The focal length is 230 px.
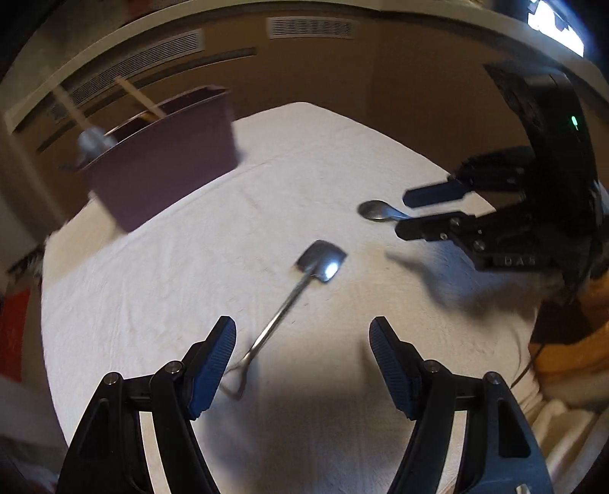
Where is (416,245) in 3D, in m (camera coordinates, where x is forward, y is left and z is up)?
(0.212, -0.111, 0.013)

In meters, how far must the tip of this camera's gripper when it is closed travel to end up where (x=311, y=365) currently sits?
0.048

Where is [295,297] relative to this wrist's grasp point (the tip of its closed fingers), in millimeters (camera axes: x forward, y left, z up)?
(53, 6, 4)

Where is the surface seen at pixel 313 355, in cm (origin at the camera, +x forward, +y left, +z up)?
(15.8, -0.8, -7.0)

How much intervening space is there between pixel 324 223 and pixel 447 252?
131 mm

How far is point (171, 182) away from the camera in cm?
22.8

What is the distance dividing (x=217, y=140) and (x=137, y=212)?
125mm

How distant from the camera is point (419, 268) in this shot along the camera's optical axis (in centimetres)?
19.8

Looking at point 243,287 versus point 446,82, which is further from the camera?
point 446,82

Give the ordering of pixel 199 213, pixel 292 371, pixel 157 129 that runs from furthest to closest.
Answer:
pixel 199 213 > pixel 157 129 > pixel 292 371

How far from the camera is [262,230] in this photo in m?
0.222

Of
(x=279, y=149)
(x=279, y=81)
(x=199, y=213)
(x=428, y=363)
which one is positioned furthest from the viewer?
(x=279, y=81)

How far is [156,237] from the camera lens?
0.219 m

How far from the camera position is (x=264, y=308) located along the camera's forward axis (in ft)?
0.586

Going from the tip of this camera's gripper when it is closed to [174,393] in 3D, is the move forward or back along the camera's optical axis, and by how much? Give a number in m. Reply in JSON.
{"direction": "back", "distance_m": 0.074}

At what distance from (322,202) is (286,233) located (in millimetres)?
56

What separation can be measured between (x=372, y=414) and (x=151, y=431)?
16.9cm

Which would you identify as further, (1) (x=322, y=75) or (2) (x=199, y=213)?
(1) (x=322, y=75)

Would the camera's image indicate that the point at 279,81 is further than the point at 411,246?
Yes

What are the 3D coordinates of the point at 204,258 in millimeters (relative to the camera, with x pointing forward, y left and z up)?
(205, 92, 0)

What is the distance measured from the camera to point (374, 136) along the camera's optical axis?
1.097 ft

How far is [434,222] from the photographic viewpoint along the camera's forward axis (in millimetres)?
144

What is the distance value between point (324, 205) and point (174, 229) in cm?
16.4

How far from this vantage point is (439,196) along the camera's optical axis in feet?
0.527

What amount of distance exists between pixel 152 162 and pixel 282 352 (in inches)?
8.81

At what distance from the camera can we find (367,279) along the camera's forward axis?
19.2cm

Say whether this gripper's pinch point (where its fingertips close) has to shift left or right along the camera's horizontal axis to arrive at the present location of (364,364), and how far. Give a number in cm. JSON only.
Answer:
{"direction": "right", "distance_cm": 4.4}
